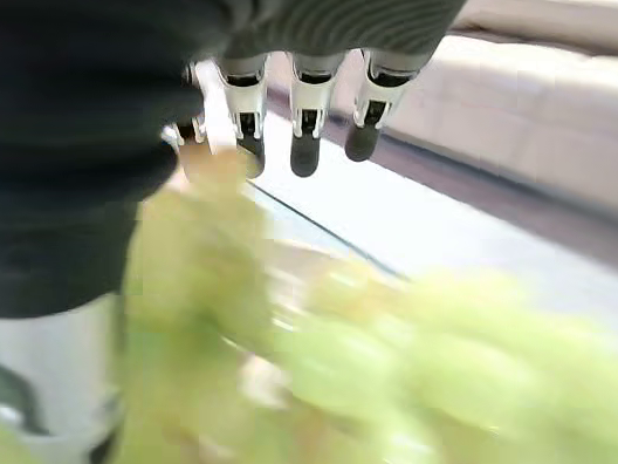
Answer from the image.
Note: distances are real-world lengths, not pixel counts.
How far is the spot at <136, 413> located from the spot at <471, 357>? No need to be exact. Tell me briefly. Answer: That's roughly 12 centimeters.
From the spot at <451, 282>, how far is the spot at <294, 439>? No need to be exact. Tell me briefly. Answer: Approximately 9 centimeters.
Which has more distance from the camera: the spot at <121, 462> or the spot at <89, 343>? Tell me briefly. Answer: The spot at <121, 462> is the farther one.
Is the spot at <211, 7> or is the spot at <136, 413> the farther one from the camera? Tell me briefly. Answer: The spot at <136, 413> is further away.
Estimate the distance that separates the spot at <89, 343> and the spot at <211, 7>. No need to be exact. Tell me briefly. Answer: It's about 6 centimeters.
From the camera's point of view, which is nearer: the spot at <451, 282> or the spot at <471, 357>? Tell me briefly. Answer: The spot at <471, 357> is nearer.
